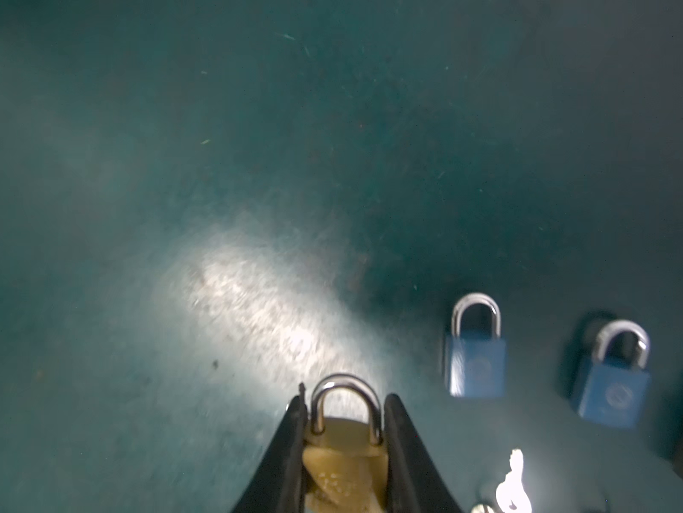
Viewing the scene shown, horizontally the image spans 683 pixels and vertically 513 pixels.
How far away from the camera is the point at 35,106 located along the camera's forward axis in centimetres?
14.0

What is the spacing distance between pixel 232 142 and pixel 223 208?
2.9 cm

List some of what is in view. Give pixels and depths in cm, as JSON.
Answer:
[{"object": "blue padlock", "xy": [475, 369], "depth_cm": 12.6}, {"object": "brass padlock", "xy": [343, 462], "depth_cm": 7.3}]

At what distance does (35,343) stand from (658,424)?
0.315m

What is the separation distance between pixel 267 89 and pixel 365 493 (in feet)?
0.462

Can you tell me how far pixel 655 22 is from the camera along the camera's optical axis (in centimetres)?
10.7

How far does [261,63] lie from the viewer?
0.125 meters

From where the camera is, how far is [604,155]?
0.116m

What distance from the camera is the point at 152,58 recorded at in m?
0.130

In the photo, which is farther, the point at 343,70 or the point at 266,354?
the point at 266,354

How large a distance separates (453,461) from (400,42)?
7.25 inches

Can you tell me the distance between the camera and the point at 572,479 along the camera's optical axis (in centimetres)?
14.0

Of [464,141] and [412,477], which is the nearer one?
[412,477]

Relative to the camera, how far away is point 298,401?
0.301 ft

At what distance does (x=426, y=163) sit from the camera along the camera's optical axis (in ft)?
0.408

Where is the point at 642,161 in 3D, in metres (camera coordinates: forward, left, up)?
(0.115, -0.124, 0.037)

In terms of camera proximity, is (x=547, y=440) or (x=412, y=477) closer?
(x=412, y=477)

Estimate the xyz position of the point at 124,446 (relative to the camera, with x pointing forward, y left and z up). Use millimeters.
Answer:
(166, 120, -99)
